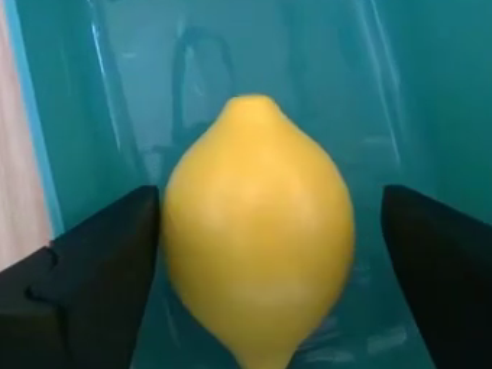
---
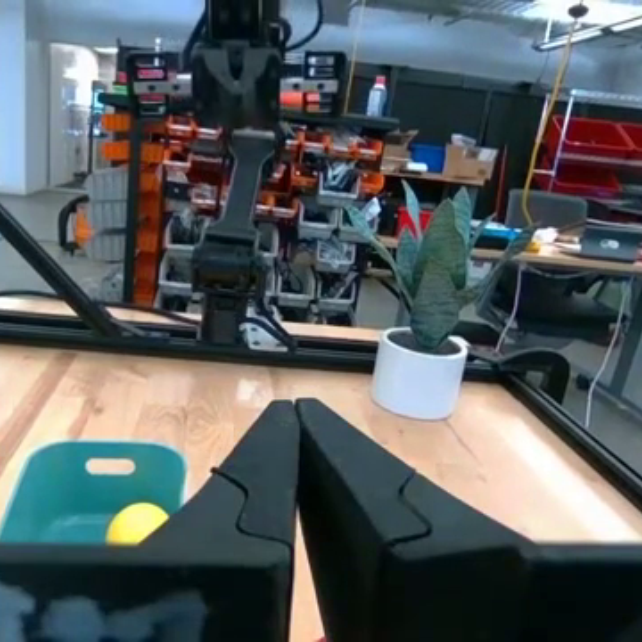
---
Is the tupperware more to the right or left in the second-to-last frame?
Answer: right
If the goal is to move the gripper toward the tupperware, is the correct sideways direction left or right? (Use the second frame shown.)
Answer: left
